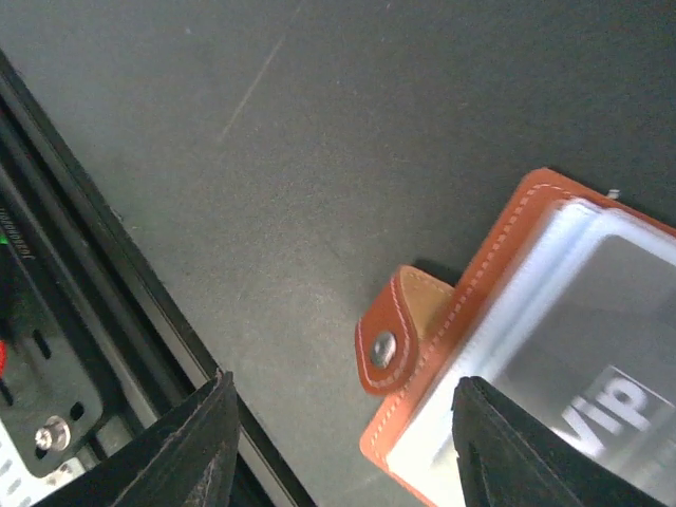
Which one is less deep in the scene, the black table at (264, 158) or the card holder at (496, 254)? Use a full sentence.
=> Of the card holder at (496, 254) and the black table at (264, 158), the one nearer the lens is the card holder.
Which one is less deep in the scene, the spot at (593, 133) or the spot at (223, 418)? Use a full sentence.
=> Of the spot at (223, 418) and the spot at (593, 133), the one nearer the lens is the spot at (223, 418).
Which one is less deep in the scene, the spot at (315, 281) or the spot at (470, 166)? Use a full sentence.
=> Of the spot at (470, 166) and the spot at (315, 281), the one nearer the lens is the spot at (470, 166).
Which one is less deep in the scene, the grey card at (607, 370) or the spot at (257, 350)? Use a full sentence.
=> Of the spot at (257, 350) and the grey card at (607, 370), the one nearer the lens is the grey card at (607, 370).
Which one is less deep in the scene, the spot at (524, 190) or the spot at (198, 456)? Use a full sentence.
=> Of the spot at (198, 456) and the spot at (524, 190), the one nearer the lens is the spot at (198, 456).
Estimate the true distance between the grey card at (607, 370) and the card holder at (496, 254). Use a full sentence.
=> Measured point to point, the grey card at (607, 370) and the card holder at (496, 254) are 3.9 centimetres apart.
